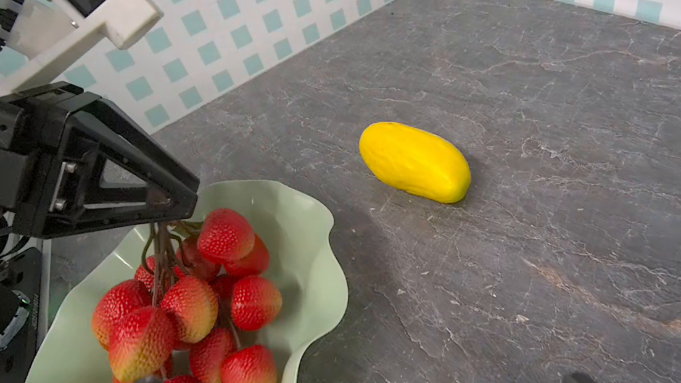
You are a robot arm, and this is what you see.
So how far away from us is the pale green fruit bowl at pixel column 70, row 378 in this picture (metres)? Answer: 0.290 metres
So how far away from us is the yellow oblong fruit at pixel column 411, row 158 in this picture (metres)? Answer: 0.361 metres
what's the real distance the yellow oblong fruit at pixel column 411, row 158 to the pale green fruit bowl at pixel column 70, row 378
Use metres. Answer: 0.295 metres
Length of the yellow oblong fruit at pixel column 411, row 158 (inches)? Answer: 4.3 inches
